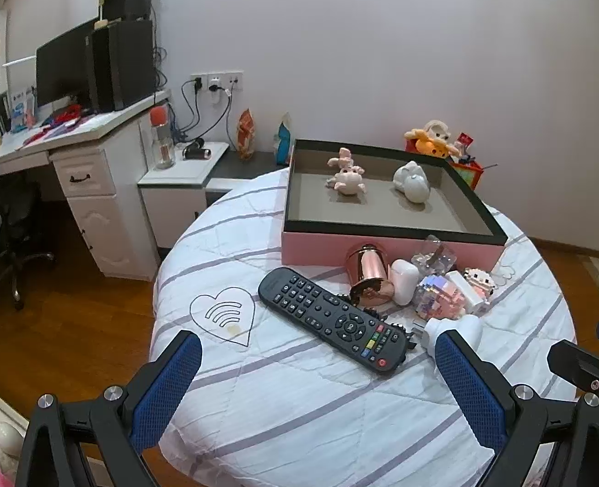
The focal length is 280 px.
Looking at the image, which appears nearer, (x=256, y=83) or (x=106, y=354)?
(x=106, y=354)

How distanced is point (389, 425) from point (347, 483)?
0.192 ft

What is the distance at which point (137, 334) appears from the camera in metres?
0.978

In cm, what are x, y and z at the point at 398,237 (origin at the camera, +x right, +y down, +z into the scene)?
(10.5, -0.7, 28.8)

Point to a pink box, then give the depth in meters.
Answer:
[391, 250], 0.299 meters

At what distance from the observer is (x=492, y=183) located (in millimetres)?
1307

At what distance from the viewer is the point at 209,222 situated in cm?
36.0

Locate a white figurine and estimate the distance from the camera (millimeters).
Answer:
[412, 183], 403 millimeters

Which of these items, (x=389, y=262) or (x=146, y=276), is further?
(x=146, y=276)

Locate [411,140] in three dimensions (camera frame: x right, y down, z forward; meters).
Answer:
(0.486, -0.456, 1.111)

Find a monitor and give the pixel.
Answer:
[64, 71]

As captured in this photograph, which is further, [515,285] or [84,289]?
[84,289]

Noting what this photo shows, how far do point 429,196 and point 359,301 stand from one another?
9.49 inches

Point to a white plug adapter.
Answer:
(469, 327)

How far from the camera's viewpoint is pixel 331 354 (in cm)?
23.2

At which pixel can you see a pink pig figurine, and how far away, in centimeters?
(348,179), 40.3 centimeters

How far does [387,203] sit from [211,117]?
1089 mm

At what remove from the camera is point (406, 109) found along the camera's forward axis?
3.690 feet

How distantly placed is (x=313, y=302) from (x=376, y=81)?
3.777ft

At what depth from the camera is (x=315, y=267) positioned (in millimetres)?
311

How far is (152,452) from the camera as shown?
25.17 inches

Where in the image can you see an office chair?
(7,243)

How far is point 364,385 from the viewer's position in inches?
8.26
